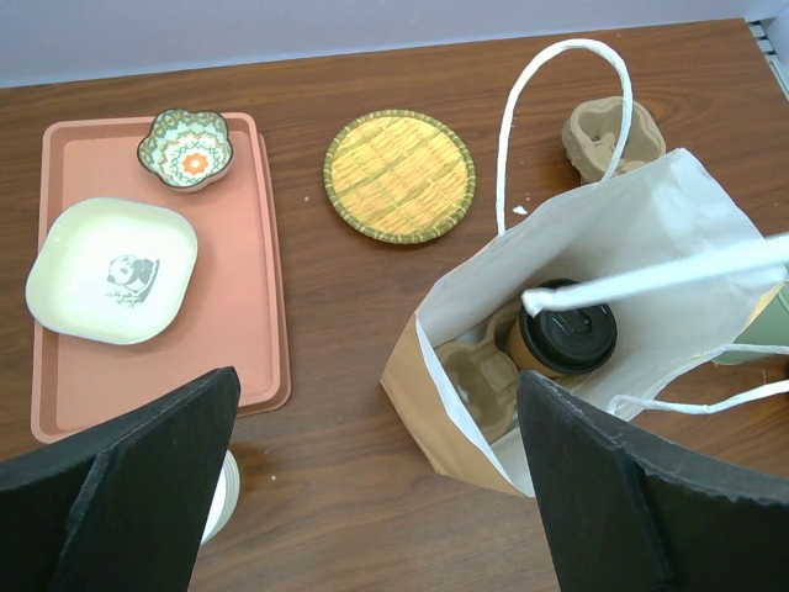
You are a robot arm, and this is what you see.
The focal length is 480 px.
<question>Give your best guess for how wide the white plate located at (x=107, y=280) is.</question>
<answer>About 14.0 cm across.</answer>
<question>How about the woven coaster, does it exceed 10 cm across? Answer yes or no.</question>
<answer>yes</answer>
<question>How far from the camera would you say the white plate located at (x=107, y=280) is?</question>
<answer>That's 49.2 cm.</answer>
